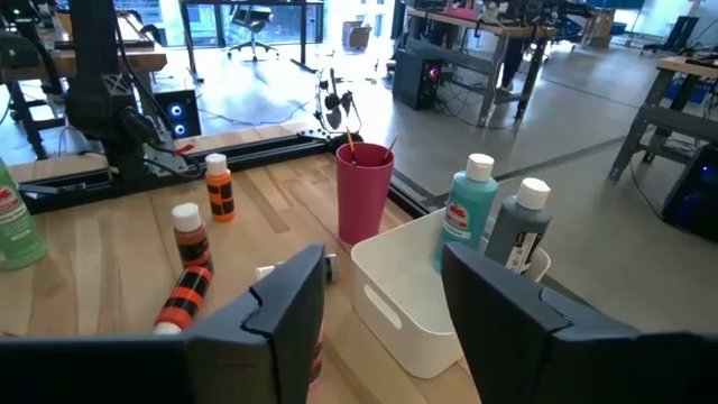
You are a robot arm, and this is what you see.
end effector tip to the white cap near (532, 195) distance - 29.6 cm
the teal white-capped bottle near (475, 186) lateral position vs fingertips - 11.9 cm to the right
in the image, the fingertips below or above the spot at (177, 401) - above
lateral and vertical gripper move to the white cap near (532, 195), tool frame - 16.1 cm to the right and 6.7 cm down
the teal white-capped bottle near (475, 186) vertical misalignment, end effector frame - 7.4 cm down
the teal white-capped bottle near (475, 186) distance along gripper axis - 28.6 cm
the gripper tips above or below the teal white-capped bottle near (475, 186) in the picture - below
